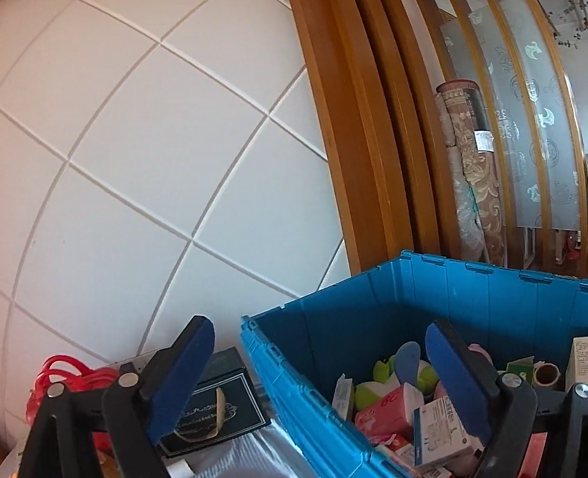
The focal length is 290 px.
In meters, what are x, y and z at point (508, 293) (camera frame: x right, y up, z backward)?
(0.361, -0.092, -0.382)

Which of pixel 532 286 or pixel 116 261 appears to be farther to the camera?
pixel 116 261

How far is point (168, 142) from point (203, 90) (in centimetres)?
17.8

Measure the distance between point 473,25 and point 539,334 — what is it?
4.881 feet

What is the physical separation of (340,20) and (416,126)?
1.458 feet

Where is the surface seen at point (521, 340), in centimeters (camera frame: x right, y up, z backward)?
(38.8, -17.7, -35.8)

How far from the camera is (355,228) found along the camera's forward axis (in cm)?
81.7

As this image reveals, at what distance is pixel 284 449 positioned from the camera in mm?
481

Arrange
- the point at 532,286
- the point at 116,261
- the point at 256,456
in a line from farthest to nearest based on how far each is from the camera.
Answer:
1. the point at 116,261
2. the point at 256,456
3. the point at 532,286

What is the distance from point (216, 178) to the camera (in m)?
0.749

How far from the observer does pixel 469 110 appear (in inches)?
37.34

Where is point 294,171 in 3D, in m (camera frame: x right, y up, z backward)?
(-0.001, 0.200, -0.845)

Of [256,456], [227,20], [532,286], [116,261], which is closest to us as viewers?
[532,286]

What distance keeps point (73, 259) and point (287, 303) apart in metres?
0.571

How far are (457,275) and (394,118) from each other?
58.4cm

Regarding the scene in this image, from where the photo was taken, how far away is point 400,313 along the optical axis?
0.630 m

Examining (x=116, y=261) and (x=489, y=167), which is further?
(x=489, y=167)

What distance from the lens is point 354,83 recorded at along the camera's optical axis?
0.777 metres

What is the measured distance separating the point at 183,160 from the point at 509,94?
1.419m

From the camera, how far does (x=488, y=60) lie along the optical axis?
0.975m

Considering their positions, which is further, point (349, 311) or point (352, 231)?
point (352, 231)

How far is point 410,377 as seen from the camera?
1.306 ft

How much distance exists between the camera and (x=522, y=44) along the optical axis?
770 millimetres
